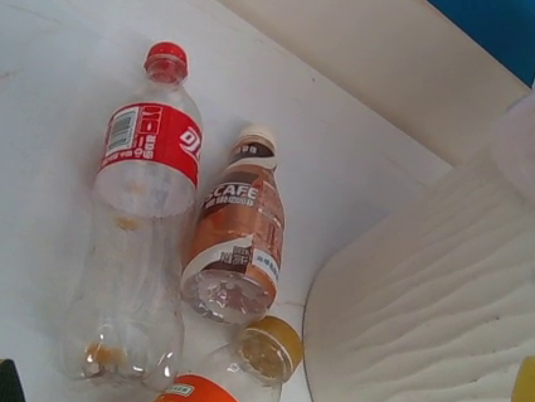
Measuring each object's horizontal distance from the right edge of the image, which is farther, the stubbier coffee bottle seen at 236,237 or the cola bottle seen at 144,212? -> the cola bottle
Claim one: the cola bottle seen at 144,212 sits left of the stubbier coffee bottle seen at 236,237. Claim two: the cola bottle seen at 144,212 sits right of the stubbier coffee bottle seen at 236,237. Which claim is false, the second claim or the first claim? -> the second claim
